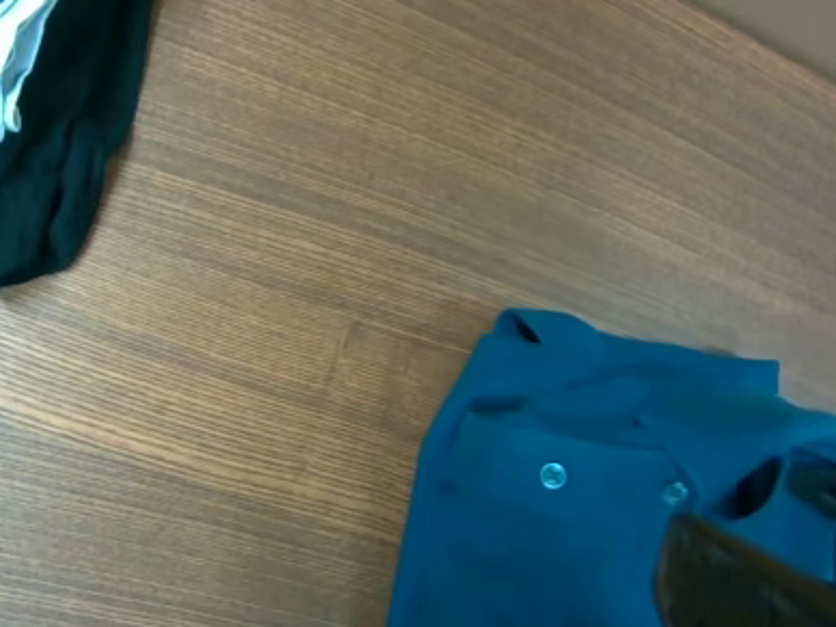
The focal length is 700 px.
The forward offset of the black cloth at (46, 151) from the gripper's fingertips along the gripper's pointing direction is 23.5 centimeters.
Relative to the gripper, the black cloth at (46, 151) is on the left.
